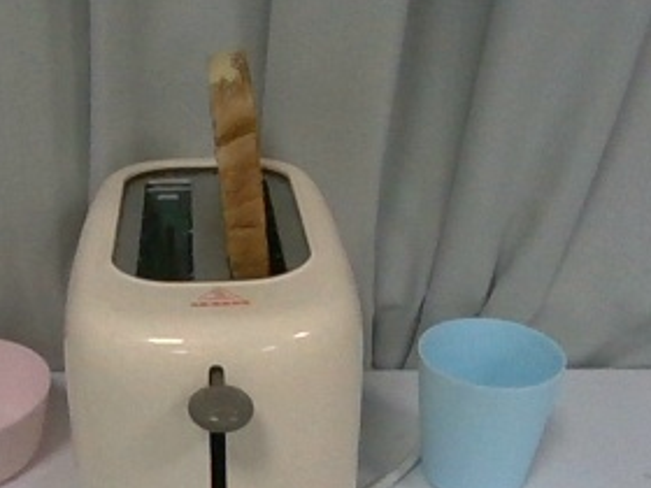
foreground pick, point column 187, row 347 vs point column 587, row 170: point column 187, row 347
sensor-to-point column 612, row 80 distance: 54 cm
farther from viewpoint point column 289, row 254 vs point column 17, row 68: point column 17, row 68
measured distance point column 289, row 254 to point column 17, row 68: 19 cm
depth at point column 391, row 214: 57 cm
